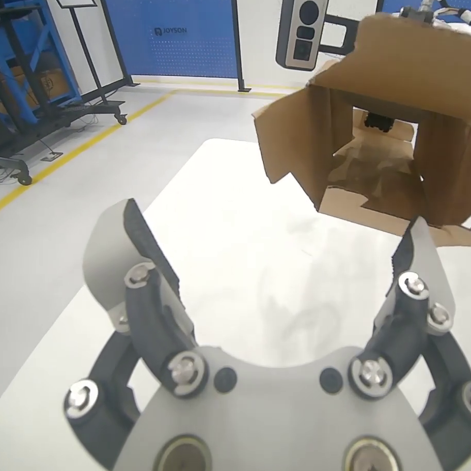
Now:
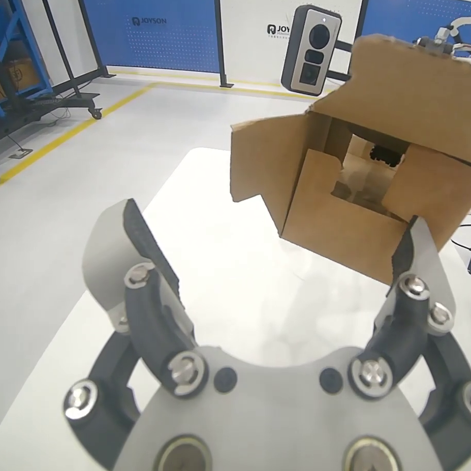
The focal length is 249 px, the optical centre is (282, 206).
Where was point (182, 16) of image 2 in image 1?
[201, 24]
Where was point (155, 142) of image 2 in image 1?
[176, 145]
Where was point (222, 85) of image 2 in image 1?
[240, 90]
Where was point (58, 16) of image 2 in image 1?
[86, 28]
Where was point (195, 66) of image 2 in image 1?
[214, 73]
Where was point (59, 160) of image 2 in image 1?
[87, 162]
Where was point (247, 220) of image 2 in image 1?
[258, 206]
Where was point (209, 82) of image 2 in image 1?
[228, 87]
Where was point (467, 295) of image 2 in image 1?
out of view
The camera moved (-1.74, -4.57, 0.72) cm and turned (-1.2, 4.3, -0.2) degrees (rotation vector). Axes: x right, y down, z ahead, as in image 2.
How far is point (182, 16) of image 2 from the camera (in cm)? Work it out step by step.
In image 1: (201, 24)
Lens distortion: too large to triangulate
Depth by eye ~ 248.5 cm
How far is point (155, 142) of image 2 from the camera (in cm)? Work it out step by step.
In image 1: (176, 145)
Lens distortion: small
Corrected for the turn = (176, 145) rotated by (1.2, -4.3, 0.2) degrees = (153, 137)
Shift in y = 137 - 142 = -5 px, too small to triangulate
Depth by eye ~ 183.8 cm
